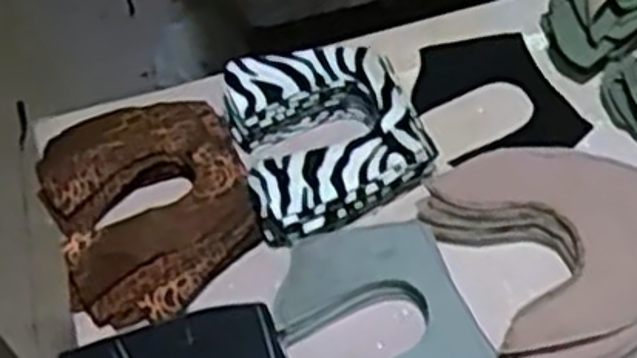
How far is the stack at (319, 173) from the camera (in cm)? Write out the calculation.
Opposite edges: (278, 53), (336, 229)
True size ~ 14.1 cm
Size in pixels = sqrt((336 - 278)**2 + (229 - 53)**2) = 185 px
Focal length ~ 960 px
Depth = focal length * true size / size in pixels = 960 * 14.1 / 185 = 73.2 cm
